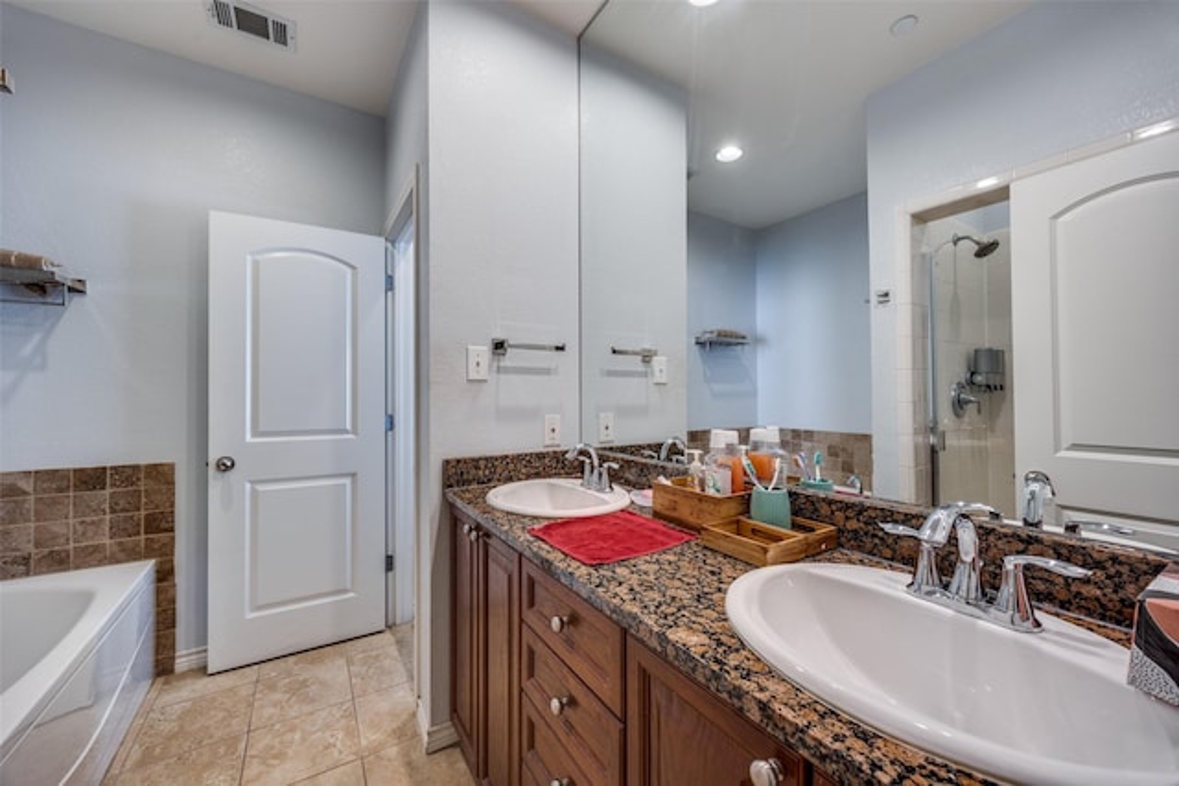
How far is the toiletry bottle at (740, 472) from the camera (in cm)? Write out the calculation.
Opposite edges: (737, 445), (740, 493)
Real size ≈ 12.4 cm
Apparent size = √((740 - 737)² + (493 - 445)²) = 48 px
Focal length ≈ 460 px
Depth = focal length · real size / apparent size = 460 · 12.4 / 48 = 118.8 cm
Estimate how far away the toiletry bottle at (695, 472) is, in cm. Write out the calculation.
Opposite edges: (695, 448), (696, 491)
Real size ≈ 12.1 cm
Apparent size = √((696 - 695)² + (491 - 448)²) = 43 px
Depth = focal length · real size / apparent size = 460 · 12.1 / 43 = 129.4 cm
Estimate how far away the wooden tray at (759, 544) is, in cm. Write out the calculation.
Opposite edges: (699, 541), (837, 542)
Real size ≈ 29.4 cm
Apparent size = √((837 - 699)² + (542 - 541)²) = 138 px
Depth = focal length · real size / apparent size = 460 · 29.4 / 138 = 98.0 cm
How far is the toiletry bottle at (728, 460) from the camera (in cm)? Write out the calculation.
Opposite edges: (726, 429), (725, 493)
Real size ≈ 16.8 cm
Apparent size = √((726 - 725)² + (493 - 429)²) = 64 px
Depth = focal length · real size / apparent size = 460 · 16.8 / 64 = 120.8 cm
